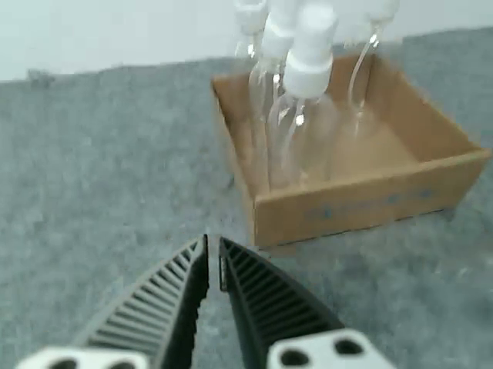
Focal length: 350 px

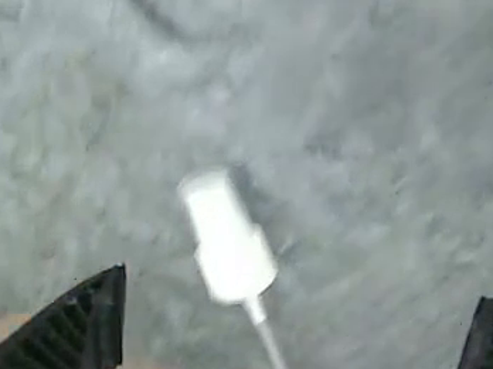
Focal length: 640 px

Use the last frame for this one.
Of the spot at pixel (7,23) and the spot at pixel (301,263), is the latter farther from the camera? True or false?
True

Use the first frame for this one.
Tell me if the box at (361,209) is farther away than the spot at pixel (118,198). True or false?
False

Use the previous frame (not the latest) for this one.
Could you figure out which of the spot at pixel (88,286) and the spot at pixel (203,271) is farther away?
The spot at pixel (88,286)

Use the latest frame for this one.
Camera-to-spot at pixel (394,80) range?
About 19.7 cm

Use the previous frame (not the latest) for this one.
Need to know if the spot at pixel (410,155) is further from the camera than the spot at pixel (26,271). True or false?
True

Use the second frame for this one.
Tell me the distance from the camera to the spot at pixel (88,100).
About 19.7 cm

